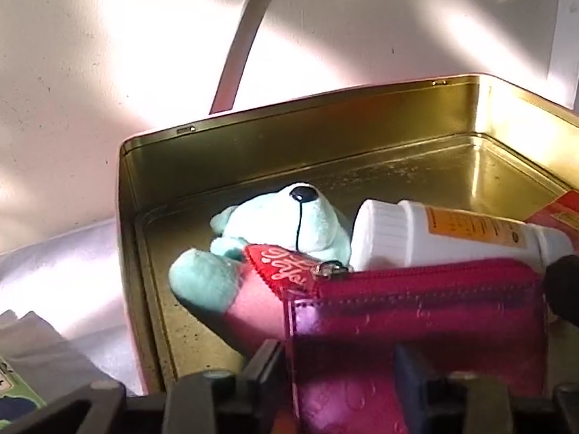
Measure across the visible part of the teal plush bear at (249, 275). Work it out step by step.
True span ≈ 7.6 cm
Edges: (206, 324), (322, 195)
Span in the image = √((322 − 206)² + (324 − 195)²) = 173 px
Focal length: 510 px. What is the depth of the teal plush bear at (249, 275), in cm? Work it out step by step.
Distance = focal length × true span / span in the image = 510 × 7.6 / 173 = 22.4 cm
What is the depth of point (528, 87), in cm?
50.7
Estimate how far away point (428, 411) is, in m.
0.100
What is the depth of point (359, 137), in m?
0.398
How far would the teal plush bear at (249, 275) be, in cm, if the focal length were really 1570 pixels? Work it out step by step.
Distance = focal length × true span / span in the image = 1570 × 7.6 / 173 = 69.0 cm
